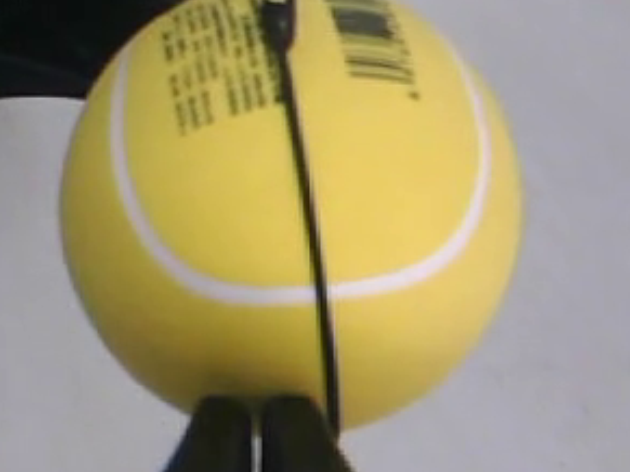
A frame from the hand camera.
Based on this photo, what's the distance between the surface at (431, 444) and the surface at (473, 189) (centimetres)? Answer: About 28.7 centimetres.
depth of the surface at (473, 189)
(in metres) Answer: 0.123 metres from the camera.
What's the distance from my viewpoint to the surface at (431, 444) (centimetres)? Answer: About 39.8 centimetres from the camera.
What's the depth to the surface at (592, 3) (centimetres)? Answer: Close to 71.4 centimetres.
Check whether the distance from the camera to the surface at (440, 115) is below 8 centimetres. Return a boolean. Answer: false
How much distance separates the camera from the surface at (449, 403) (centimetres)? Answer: Maybe 41.5 centimetres.
